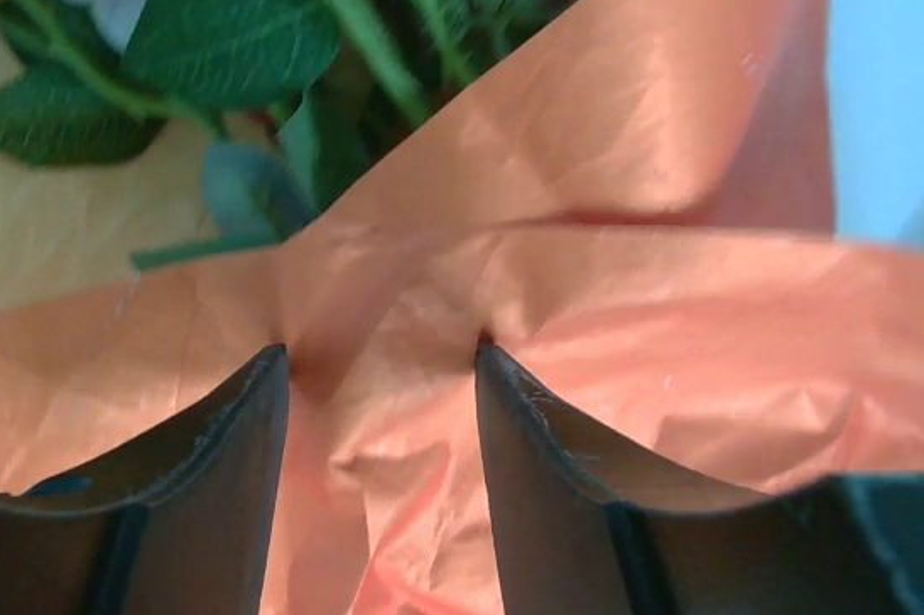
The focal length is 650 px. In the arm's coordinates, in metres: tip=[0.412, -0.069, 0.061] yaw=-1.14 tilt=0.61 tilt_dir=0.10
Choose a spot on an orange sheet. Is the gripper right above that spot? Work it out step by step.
Orange sheet: pixel (570, 212)
Going straight down, the gripper lands at: (377, 340)
Gap right in the image ≈ 0.038 m
Gap up in the image ≈ 0.031 m
Image right, in the arm's axes = (cos(yaw), sin(yaw)) = (cos(-1.14), sin(-1.14)) = (0.418, -0.909)
Image up, in the arm's axes = (-sin(yaw), cos(yaw)) = (0.909, 0.418)
Move = gap right · image right + gap up · image up = 0.038 · (0.418, -0.909) + 0.031 · (0.909, 0.418) = (0.044, -0.022) m
New position = tip + move = (0.412, -0.069) + (0.044, -0.022) = (0.456, -0.091) m
Distance to move = √(0.044² + (-0.022)²) = 0.049 m
Lined up (within 0.02 m)? 0.049 ≥ 0.02, so no
